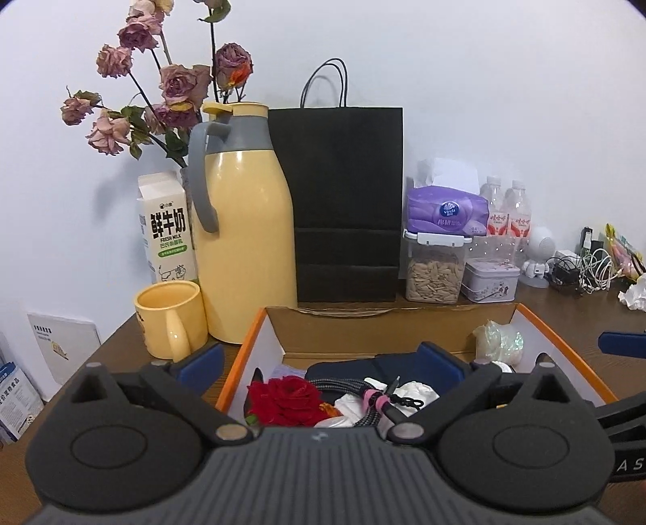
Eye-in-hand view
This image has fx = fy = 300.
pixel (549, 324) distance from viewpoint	40 cm
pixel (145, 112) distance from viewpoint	43 cm
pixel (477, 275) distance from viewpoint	49 cm
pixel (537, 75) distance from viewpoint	45 cm
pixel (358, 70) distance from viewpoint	49 cm
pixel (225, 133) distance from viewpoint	32 cm
